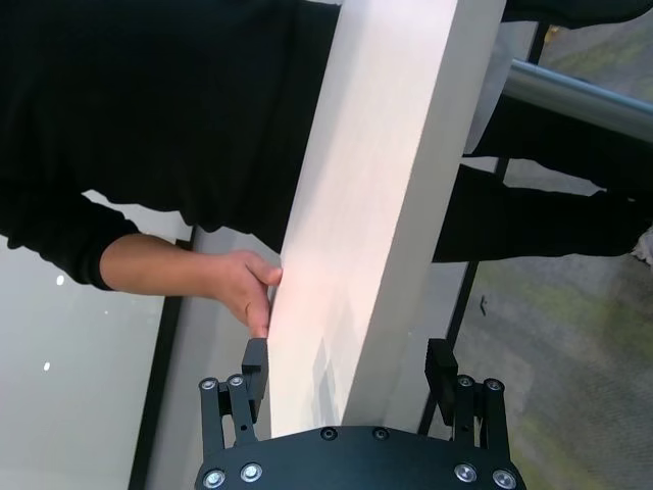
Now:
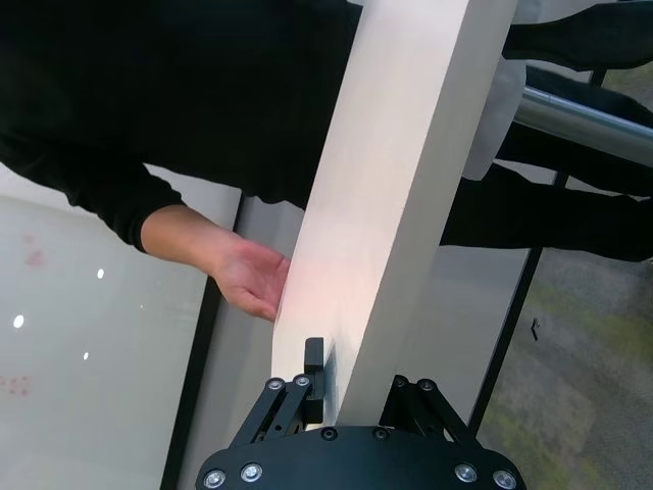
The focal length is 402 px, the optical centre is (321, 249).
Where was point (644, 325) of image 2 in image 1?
[571, 291]
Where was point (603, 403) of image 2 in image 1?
[540, 365]
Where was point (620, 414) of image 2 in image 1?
[553, 373]
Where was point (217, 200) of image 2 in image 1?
hidden
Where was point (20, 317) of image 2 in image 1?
out of view
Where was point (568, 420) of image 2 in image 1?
[512, 384]
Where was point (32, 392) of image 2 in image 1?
out of view
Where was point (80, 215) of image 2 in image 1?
hidden
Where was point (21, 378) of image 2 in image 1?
out of view
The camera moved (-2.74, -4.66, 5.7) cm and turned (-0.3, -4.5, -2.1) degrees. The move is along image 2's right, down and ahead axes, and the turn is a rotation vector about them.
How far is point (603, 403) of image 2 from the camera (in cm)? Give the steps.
In image 1: (540, 365)
Lens distortion: small
Without the rotation = (540, 365) rotated by (0.3, 4.5, 2.1) degrees = (578, 377)
Shift in y = 377 - 403 = -26 px
Pixels from centre = 377 - 249 = 128 px
Depth = (focal length * move down - pixels from centre * move ahead) / shift = (402 * (-4.66) - 128 * 5.7) / (-26) = (-1873.32 - 729.6) / (-26) = -2602.92 / (-26) = 100.1 cm
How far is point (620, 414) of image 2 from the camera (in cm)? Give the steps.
In image 1: (553, 373)
Lens distortion: small
Without the rotation = (553, 373) rotated by (0.3, 4.5, 2.1) degrees = (592, 386)
Shift in x = 592 - 620 = -28 px
Pixels from centre = 592 - 321 = 271 px
Depth = (focal length * move right - pixels from centre * move ahead) / shift = (402 * (-2.74) - 271 * 5.7) / (-28) = (-1101.48 - 1544.7) / (-28) = -2646.18 / (-28) = 94.5 cm
